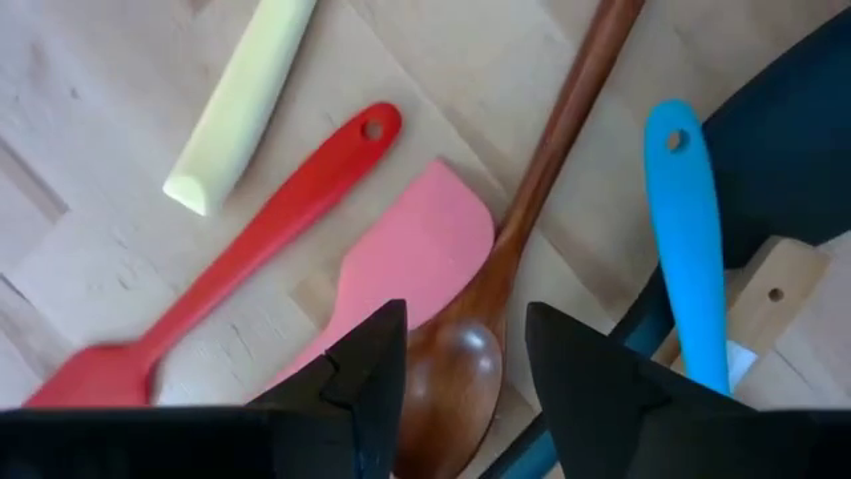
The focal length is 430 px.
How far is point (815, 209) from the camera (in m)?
0.128
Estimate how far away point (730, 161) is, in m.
0.119
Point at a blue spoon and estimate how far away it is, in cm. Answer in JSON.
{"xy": [681, 185], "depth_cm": 11.4}
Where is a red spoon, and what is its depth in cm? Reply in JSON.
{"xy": [104, 378], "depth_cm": 17.4}
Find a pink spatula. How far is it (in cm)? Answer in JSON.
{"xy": [415, 260], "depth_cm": 15.0}
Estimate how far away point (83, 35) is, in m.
0.153
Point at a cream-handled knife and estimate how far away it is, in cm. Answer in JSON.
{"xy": [220, 147], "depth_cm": 14.4}
